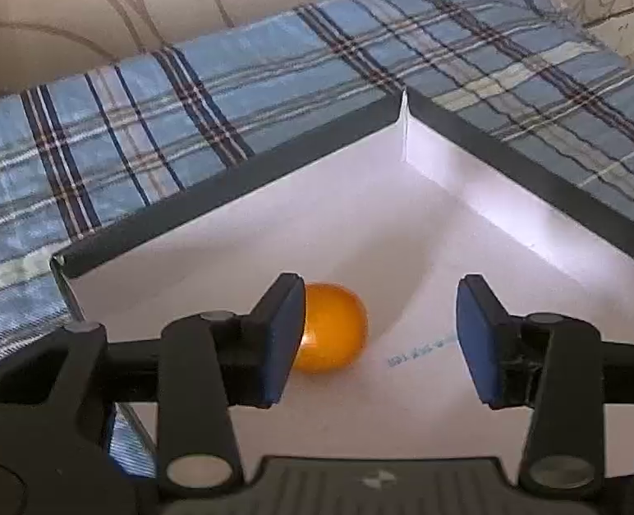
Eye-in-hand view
camera range to the surface at 192,164 = 0.31 metres
the surface at 562,385 observed depth = 0.08 metres
the surface at 491,28 ↔ the surface at 192,164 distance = 0.22 metres
the surface at 491,28 or the surface at 590,223 farther away = the surface at 491,28
